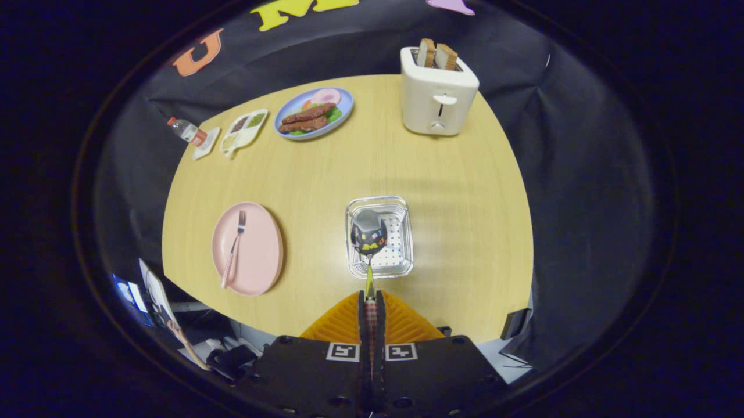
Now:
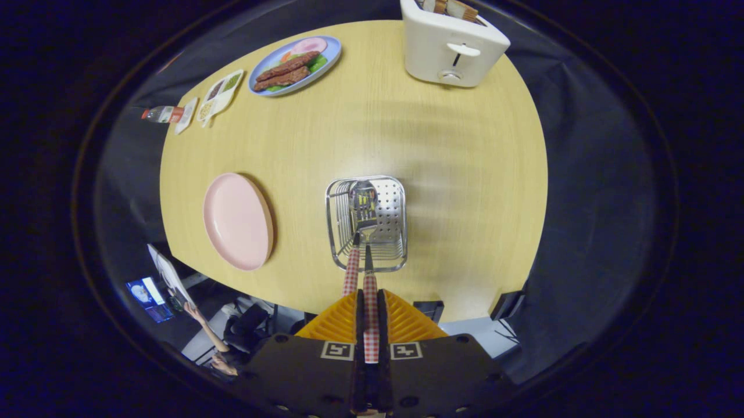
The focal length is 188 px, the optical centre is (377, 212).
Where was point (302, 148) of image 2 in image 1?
[319, 187]
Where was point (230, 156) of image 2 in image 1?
[249, 188]
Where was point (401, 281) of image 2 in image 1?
hidden
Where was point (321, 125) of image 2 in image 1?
[336, 169]
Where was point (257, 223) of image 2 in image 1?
[267, 250]
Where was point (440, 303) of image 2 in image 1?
[447, 327]
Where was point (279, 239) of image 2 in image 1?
[287, 267]
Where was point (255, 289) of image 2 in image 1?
[251, 318]
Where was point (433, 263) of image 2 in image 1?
[436, 288]
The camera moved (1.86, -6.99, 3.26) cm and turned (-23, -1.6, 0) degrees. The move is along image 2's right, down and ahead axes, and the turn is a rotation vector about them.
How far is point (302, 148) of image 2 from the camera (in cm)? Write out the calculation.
In image 1: (319, 187)
Lens distortion: too large to triangulate
Depth ≈ 27.5 cm
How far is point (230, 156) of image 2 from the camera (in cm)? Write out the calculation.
In image 1: (249, 188)
Lens distortion: too large to triangulate
Depth ≈ 28.9 cm
